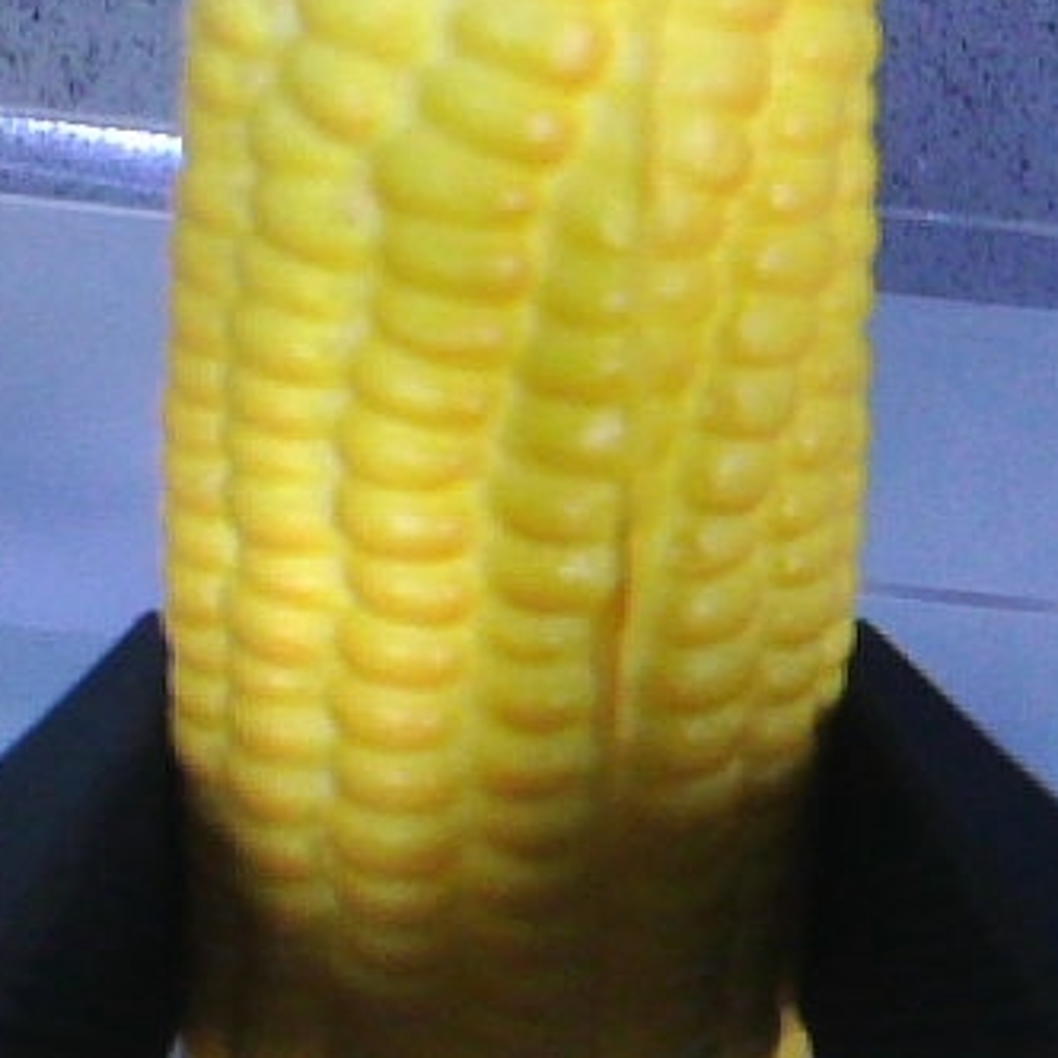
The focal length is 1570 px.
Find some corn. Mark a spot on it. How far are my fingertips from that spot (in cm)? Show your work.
Where the fingertips would meet: at (518, 728), depth ≈ 12.0 cm
Corn: at (524, 231), depth ≈ 8.4 cm
Ahead = object depth - fingertip depth = 8.4 - 12.0 = -3.6 cm
Right of the fingertips ≈ 0.0 cm
Down from the fingertips ≈ -3.6 cm
Straight-line distance = √(ahead² + right² + down²) = √((-3.6)² + 0.0² + (-3.6)²) = 5.1 cm
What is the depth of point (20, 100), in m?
0.341
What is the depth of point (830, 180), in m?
0.091
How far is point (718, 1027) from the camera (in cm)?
9.8
